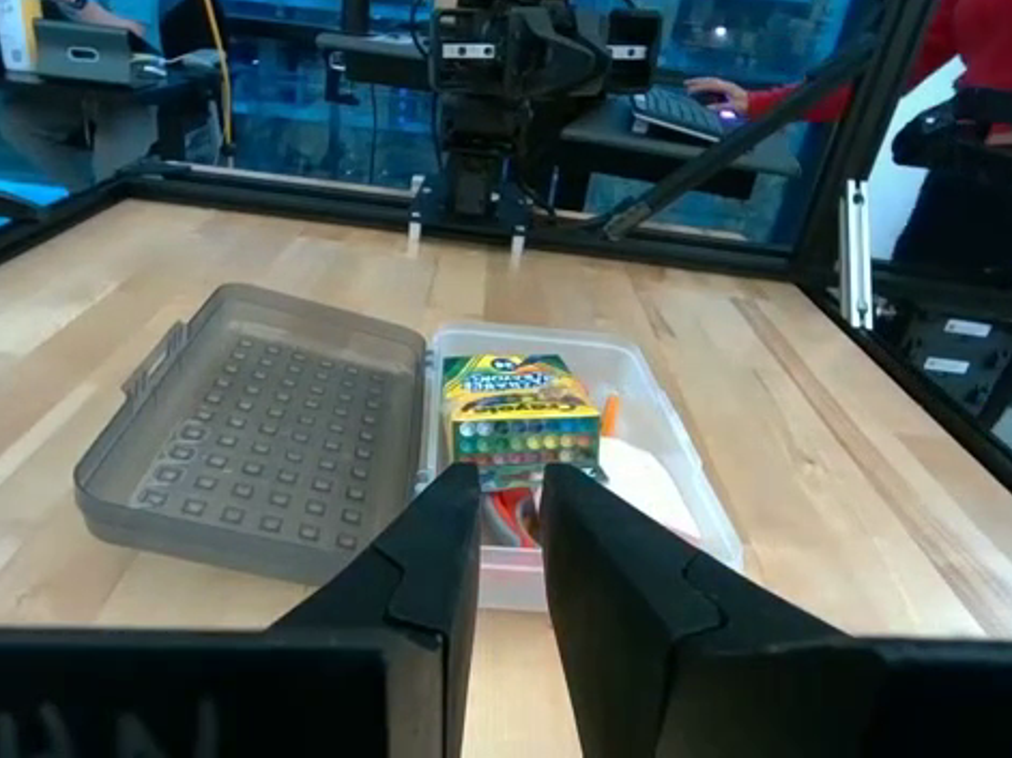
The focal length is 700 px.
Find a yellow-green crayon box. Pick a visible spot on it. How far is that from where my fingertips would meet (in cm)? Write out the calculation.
Where the fingertips would meet: at (513, 499), depth ≈ 11.0 cm
Yellow-green crayon box: at (516, 402), depth ≈ 33.2 cm
Ahead = object depth - fingertip depth = 33.2 - 11.0 = 22.2 cm
Right of the fingertips ≈ 2.2 cm
Down from the fingertips ≈ -0.7 cm
Distance = √(ahead² + right² + down²) = √(22.2² + 2.2² + (-0.7)²) = 22.3 cm
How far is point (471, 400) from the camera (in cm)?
33.7
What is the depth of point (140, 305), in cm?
51.7
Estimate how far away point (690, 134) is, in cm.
111.4
